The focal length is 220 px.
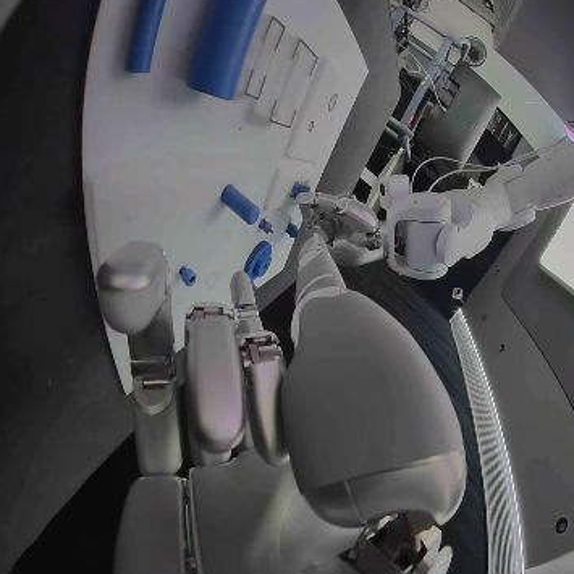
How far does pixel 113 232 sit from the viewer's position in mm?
115

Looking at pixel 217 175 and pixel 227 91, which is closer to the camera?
pixel 227 91

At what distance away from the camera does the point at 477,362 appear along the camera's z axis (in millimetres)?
1674

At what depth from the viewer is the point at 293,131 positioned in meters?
0.25

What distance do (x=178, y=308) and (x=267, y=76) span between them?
8.26 inches

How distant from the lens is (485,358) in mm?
1560

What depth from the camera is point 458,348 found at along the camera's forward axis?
2168 mm

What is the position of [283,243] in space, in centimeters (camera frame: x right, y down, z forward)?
(-0.7, -7.1, 44.0)

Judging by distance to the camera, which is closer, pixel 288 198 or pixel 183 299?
pixel 183 299

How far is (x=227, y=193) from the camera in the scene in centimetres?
19.1

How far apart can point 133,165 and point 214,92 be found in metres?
0.06

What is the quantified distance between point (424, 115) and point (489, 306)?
6.189 feet

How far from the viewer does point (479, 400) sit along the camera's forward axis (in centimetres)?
141.0

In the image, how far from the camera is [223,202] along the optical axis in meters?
0.20

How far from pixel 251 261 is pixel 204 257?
0.12 metres

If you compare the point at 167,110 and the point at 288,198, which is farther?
the point at 288,198

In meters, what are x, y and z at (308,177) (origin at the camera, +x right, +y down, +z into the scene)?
(0.034, -0.147, 0.346)

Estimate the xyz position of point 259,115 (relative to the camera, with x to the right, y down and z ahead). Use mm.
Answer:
(-28, -133, 187)

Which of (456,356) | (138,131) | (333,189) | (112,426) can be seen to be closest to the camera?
(138,131)

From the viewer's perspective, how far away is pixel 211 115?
14.5 centimetres

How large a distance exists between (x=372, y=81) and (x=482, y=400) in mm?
2225

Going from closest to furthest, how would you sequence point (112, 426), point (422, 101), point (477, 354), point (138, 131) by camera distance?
point (138, 131) → point (112, 426) → point (422, 101) → point (477, 354)
